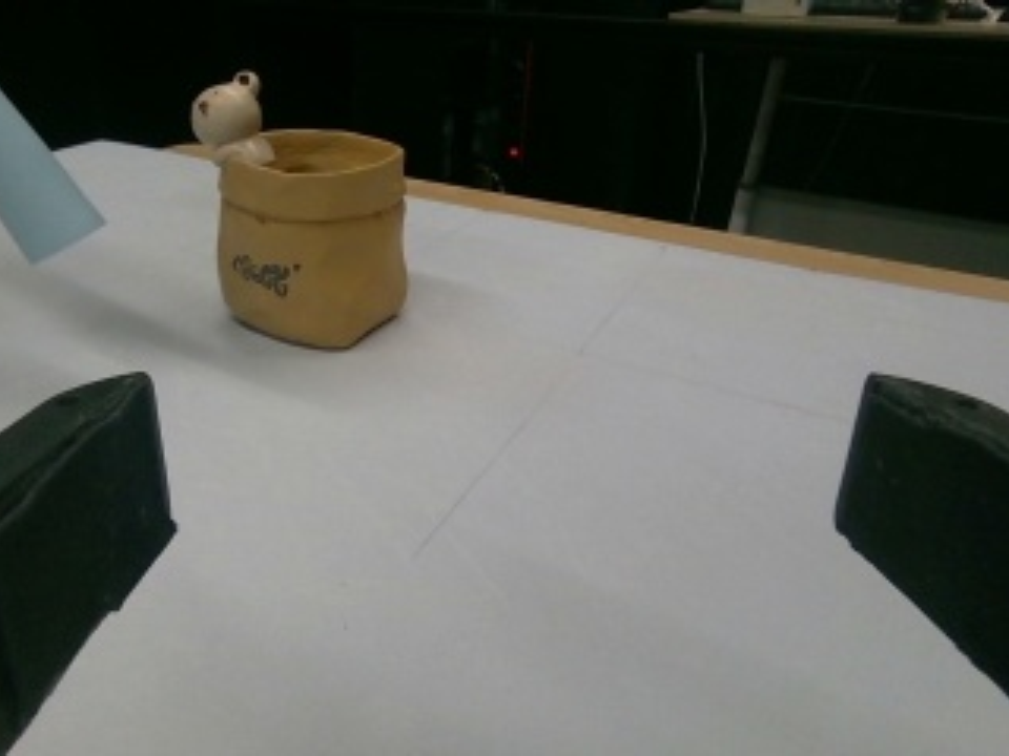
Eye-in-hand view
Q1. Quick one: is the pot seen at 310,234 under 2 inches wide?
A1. Nope.

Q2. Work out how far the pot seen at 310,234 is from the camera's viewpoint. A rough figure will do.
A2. I'd say 27 centimetres.

